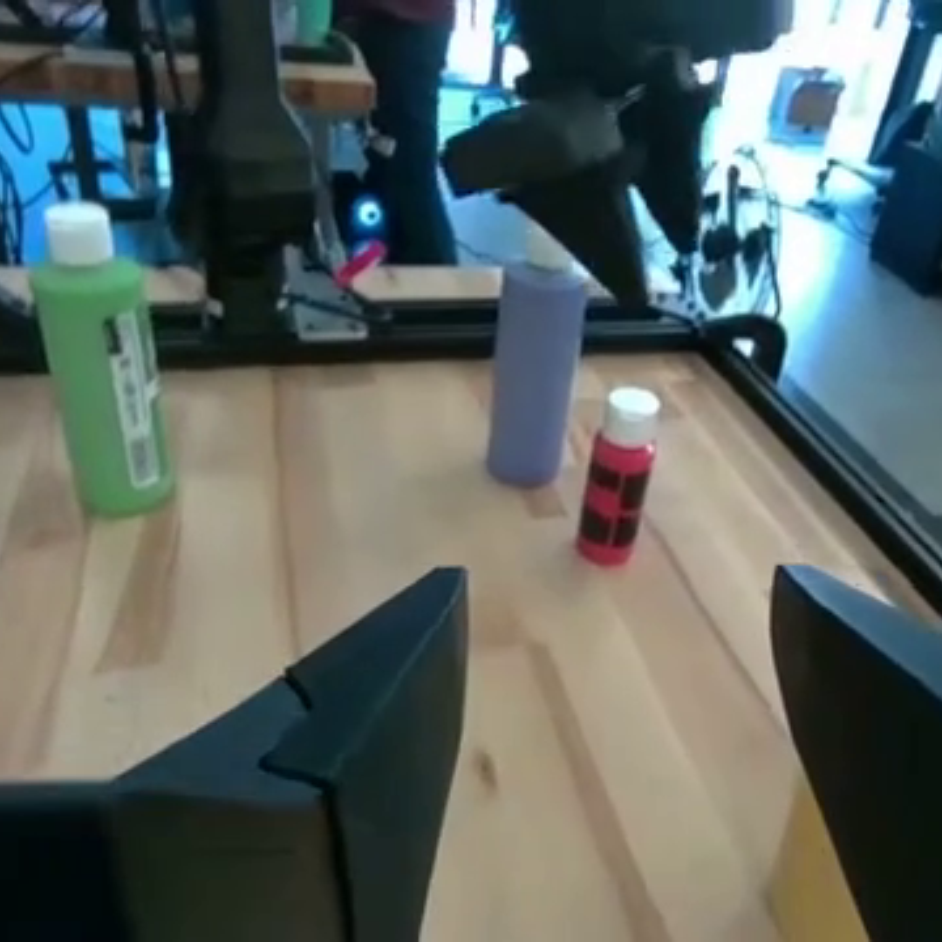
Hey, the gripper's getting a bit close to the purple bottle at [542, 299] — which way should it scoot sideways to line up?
Left
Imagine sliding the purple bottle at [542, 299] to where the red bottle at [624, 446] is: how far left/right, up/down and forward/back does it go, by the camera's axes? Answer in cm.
Right by 4.3 centimeters, down by 8.2 centimeters and back by 2.7 centimeters
